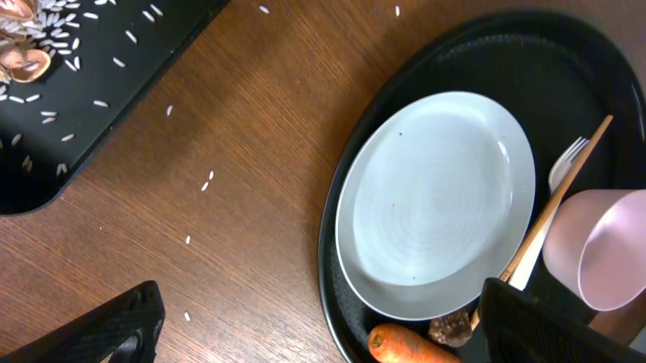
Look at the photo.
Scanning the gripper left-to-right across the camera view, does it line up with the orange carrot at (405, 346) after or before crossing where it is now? after
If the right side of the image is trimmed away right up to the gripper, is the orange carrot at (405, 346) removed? yes
